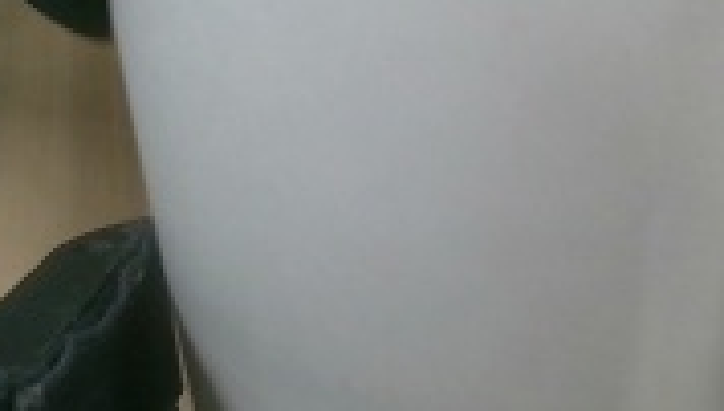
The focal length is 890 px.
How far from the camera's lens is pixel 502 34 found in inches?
2.96

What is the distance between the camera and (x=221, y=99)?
0.09m

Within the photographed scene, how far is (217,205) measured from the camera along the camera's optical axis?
91mm

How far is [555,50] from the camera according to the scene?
76 mm

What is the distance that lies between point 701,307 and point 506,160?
3.0 centimetres

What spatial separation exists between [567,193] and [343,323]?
2.6cm

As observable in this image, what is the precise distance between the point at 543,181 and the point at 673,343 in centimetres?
2.6

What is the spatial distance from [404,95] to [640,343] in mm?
36

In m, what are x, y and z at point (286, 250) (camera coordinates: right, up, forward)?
(-0.007, -0.004, 0.088)

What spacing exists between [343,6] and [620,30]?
0.079 ft

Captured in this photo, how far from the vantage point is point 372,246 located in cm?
8.5

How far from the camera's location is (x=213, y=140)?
0.289 feet

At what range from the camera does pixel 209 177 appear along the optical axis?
0.09 meters

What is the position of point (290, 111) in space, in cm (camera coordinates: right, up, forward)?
(-0.6, 0.9, 8.2)

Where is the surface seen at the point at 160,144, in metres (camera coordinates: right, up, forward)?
(-0.021, 0.006, 0.095)

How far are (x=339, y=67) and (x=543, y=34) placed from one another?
18mm

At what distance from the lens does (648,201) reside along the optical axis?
0.273 feet

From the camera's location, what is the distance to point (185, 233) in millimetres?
82
